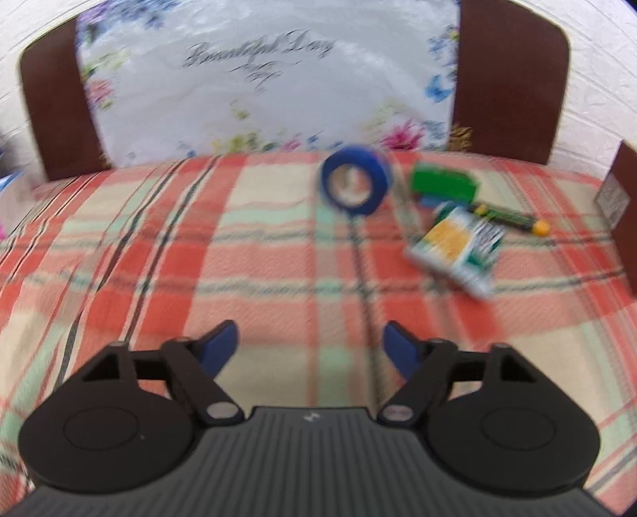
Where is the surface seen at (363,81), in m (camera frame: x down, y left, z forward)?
(-0.202, -0.062, 0.296)

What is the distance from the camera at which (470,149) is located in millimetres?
350

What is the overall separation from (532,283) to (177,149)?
418mm

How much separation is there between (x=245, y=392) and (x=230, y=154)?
0.953ft

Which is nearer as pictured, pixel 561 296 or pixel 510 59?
pixel 561 296

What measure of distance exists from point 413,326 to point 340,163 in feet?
0.429

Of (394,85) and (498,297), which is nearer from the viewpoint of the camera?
(498,297)

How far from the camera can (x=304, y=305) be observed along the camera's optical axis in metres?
0.177

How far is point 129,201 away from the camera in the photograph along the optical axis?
265mm

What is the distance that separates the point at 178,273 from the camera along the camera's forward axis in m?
0.195

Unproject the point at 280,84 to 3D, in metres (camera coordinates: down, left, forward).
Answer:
(-0.197, 0.032, 0.297)

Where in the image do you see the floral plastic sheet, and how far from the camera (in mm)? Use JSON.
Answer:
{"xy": [263, 92], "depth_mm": 302}

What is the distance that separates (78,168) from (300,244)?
1.310 feet

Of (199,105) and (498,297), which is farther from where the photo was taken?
(199,105)

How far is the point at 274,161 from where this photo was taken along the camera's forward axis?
12.21 inches

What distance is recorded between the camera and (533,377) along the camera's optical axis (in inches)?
2.45

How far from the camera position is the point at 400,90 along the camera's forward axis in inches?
11.87

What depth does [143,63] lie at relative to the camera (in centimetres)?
25.9
